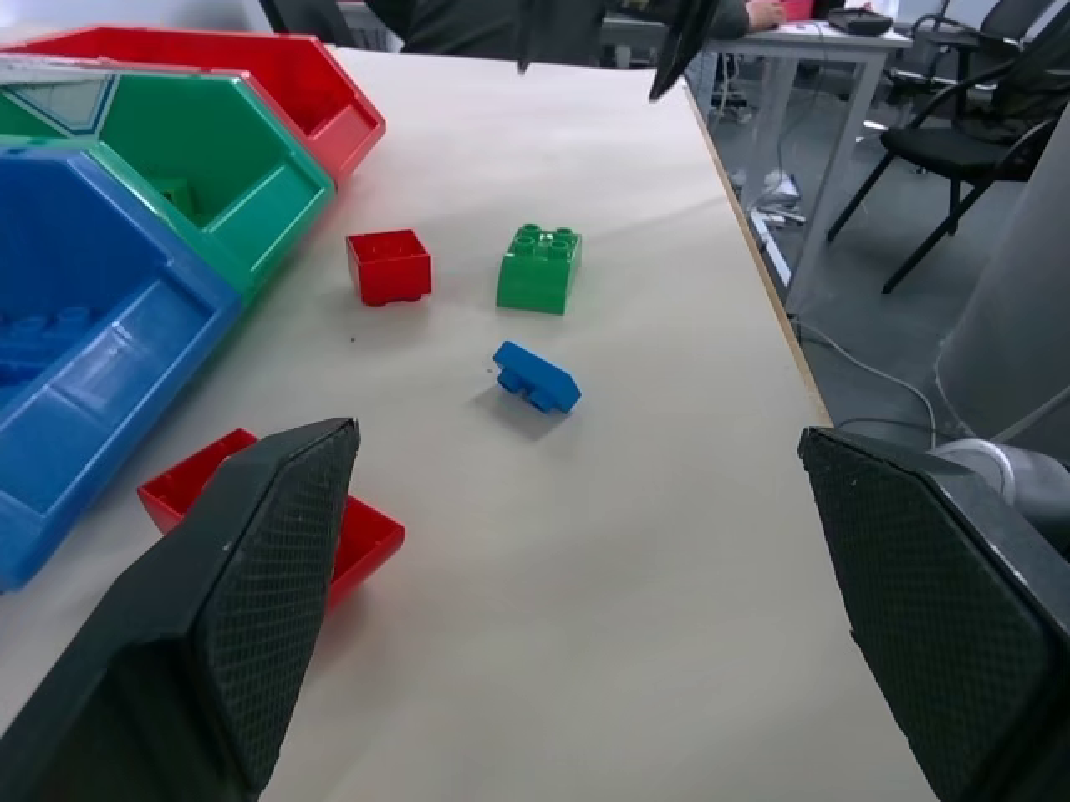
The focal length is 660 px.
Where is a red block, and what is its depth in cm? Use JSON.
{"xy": [388, 259], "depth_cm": 28.1}
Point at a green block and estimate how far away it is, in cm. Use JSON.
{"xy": [540, 263], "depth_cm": 29.1}
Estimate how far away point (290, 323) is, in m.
0.276
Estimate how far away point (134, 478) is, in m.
0.200
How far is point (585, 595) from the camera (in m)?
0.170
